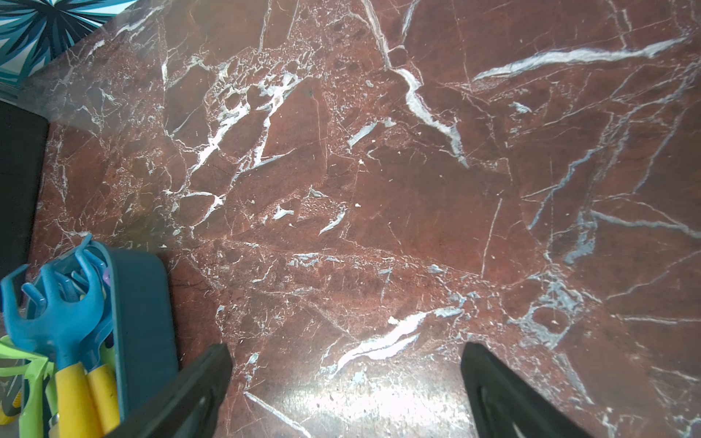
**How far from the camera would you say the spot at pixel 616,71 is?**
About 18.2 cm.

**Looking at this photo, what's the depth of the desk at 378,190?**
About 23.2 cm.

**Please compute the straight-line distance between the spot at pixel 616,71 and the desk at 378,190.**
About 19.3 cm.

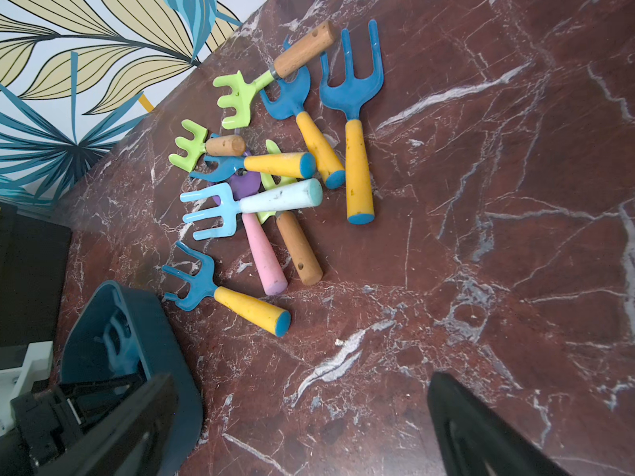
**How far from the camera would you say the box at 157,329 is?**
About 33.7 cm.

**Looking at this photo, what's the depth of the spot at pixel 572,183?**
About 20.9 cm.

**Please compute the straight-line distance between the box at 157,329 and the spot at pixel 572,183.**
About 44.1 cm.

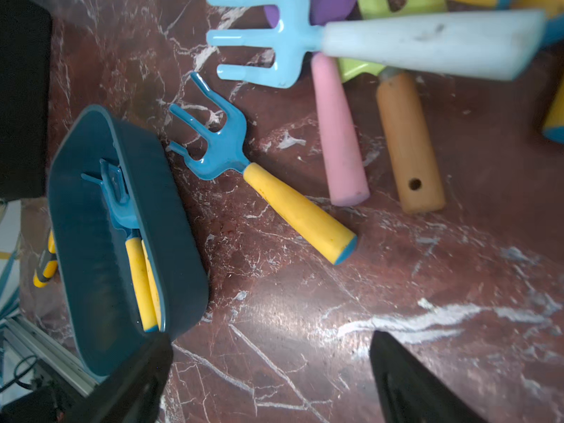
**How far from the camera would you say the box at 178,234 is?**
About 23.1 cm.

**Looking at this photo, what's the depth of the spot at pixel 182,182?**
About 26.6 cm.

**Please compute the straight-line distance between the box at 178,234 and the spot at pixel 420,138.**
About 21.3 cm.

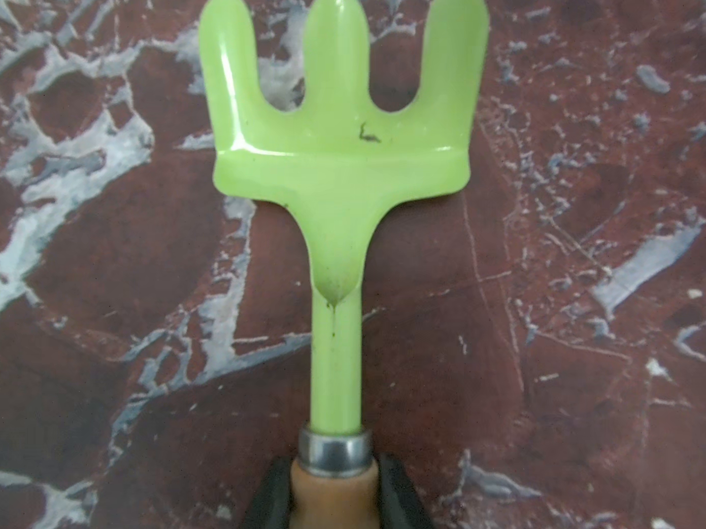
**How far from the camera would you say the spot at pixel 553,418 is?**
About 9.9 cm.

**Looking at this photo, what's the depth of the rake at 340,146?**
About 9.3 cm.

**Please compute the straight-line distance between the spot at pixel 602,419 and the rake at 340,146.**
About 10.2 cm.

